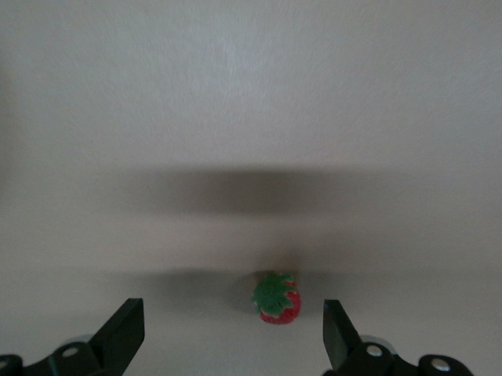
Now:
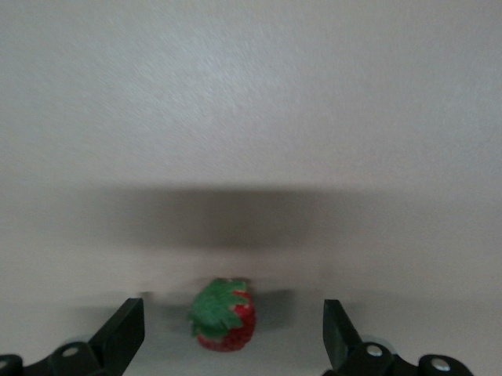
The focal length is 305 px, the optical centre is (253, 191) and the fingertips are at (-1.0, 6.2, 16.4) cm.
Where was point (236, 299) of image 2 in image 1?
[287, 288]
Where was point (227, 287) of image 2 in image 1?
[280, 278]
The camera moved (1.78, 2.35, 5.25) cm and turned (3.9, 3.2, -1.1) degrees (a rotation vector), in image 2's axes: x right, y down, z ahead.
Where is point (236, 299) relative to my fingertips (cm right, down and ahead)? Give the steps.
Match in image 1: (287, 288)
Lens distortion: small
Corrected for the turn = (287, 288) rotated by (-3.9, -3.2, 1.1) degrees = (268, 311)
Disparity in x = 268 − 236 = 32 px
Pixels from centre = 268 − 253 = 15 px
Depth = (focal length × move right − pixels from centre × move ahead) ÷ disparity = (305 × 1.78 − 15 × 5.25) ÷ 32 = (542.9 − 78.75) ÷ 32 = 464.15 ÷ 32 = 14.5 cm
Right of the camera = (x − centre x) × depth ÷ focal length = (236 − 253) × 14.5 ÷ 305 = -0.8 cm
Down from the camera = (y − centre y) × depth ÷ focal length = (299 − 191) × 14.5 ÷ 305 = 5.1 cm
Offset = (right, down, depth) − fingertips = (-0.8, 5.1, 14.5) − (-1.0, 6.2, 16.4) = (0.2, -1.1, -1.9) cm
Is that point where the fingertips would close? maybe
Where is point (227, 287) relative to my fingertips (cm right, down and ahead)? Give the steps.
Match in image 1: (280, 278)
Lens distortion: small
Corrected for the turn = (280, 278) rotated by (-3.9, -3.2, 1.1) degrees = (261, 301)
Disparity in x = 261 − 227 = 34 px
Pixels from centre = 261 − 253 = 8 px
Depth = (focal length × move right − pixels from centre × move ahead) ÷ disparity = (305 × 1.78 − 8 × 5.25) ÷ 34 = (542.9 − 42) ÷ 34 = 500.9 ÷ 34 = 14.7 cm
Right of the camera = (x − centre x) × depth ÷ focal length = (227 − 253) × 14.7 ÷ 305 = -1.3 cm
Down from the camera = (y − centre y) × depth ÷ focal length = (287 − 191) × 14.7 ÷ 305 = 4.6 cm
Offset = (right, down, depth) − fingertips = (-1.3, 4.6, 14.7) − (-1.0, 6.2, 16.4) = (-0.3, -1.6, -1.7) cm
Is that point where the fingertips would close? maybe
